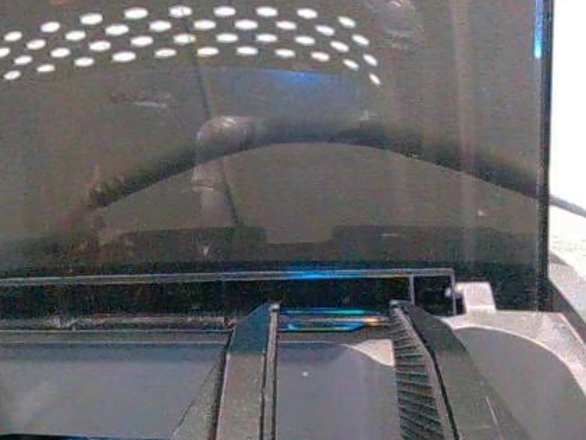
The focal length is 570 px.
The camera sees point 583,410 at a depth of 0.21 meters.
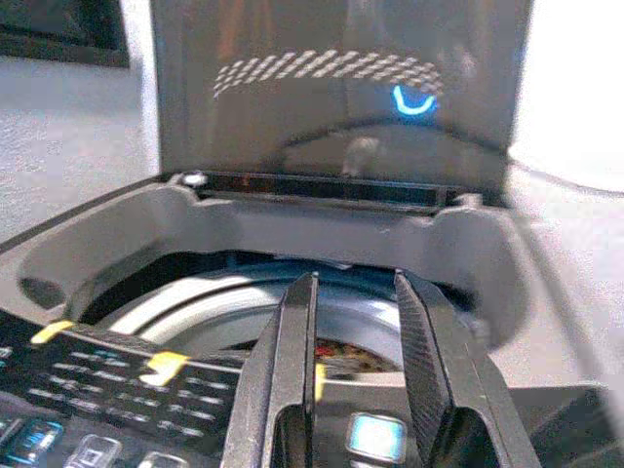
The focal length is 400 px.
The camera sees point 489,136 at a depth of 0.43 meters.
